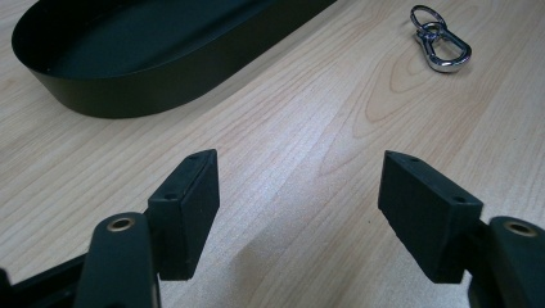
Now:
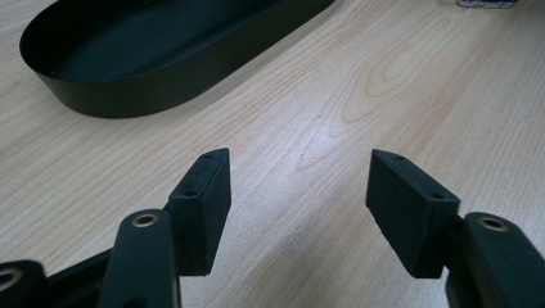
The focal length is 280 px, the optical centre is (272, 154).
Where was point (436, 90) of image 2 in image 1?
[468, 84]
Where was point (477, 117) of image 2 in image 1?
[518, 114]
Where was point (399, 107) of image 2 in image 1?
[428, 103]
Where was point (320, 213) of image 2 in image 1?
[348, 225]
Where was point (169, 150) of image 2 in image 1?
[176, 154]
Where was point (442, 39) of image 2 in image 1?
[471, 28]
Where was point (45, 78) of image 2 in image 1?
[40, 76]
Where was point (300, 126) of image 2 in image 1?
[319, 126]
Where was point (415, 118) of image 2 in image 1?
[448, 116]
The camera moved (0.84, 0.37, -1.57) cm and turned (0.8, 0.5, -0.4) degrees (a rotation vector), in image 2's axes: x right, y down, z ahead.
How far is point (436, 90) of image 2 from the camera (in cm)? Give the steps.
In image 1: (468, 84)
Lens distortion: small
With the camera's turn undone = (468, 84) rotated by (-0.8, -0.5, 0.4) degrees = (464, 90)
Parallax in x = 464 − 436 = 28 px
Pixels from centre = 464 − 272 = 192 px
Depth = (focal length × move right − pixels from centre × move ahead) / parallax = (280 × 0.84 − 192 × (-1.57)) / 28 = (235.2 − (-301.44)) / 28 = 536.64 / 28 = 19.2 cm
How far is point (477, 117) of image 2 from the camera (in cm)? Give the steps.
In image 1: (518, 114)
Lens distortion: small
With the camera's turn undone = (518, 114) rotated by (-0.8, -0.5, 0.4) degrees = (514, 120)
Parallax in x = 514 − 477 = 37 px
Pixels from centre = 514 − 272 = 242 px
Depth = (focal length × move right − pixels from centre × move ahead) / parallax = (280 × 0.84 − 242 × (-1.57)) / 37 = (235.2 − (-379.94)) / 37 = 615.14 / 37 = 16.6 cm
